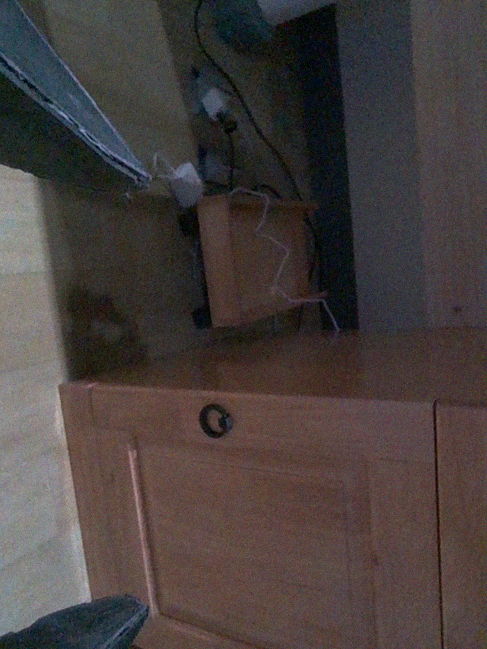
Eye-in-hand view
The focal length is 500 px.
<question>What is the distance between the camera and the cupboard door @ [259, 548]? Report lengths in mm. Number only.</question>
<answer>574</answer>
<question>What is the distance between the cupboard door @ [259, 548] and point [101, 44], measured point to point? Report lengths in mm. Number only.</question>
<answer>820</answer>
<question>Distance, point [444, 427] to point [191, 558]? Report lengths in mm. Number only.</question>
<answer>369</answer>
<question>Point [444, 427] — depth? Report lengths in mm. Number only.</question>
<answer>444</answer>
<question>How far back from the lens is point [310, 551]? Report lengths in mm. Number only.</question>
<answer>538</answer>
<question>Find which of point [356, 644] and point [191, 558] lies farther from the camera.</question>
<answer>point [191, 558]</answer>
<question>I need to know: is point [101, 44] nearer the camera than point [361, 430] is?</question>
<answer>No</answer>
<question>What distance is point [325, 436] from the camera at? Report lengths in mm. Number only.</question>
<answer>509</answer>
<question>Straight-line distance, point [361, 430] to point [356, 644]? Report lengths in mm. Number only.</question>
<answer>247</answer>
